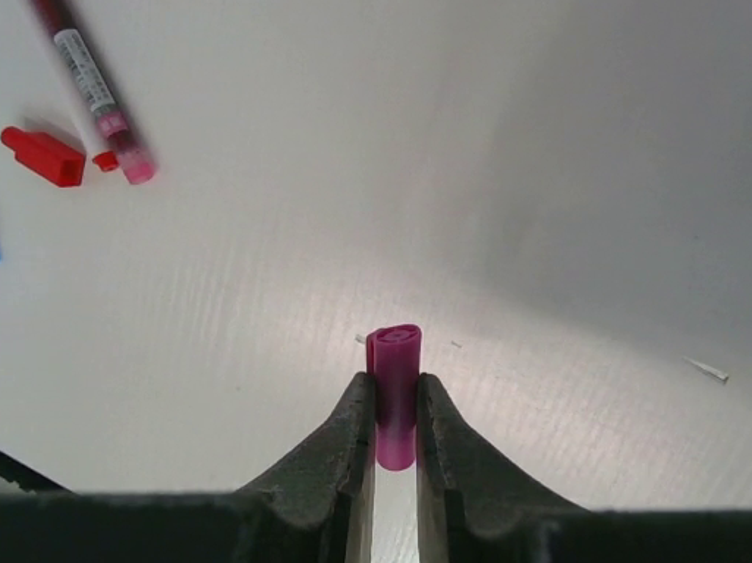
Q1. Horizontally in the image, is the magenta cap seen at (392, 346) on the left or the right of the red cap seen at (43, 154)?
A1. right

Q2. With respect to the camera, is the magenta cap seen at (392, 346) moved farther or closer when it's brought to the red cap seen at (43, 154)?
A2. farther

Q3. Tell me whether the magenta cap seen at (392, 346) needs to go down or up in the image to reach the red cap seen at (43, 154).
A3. up

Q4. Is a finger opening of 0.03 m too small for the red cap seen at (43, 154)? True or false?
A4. false

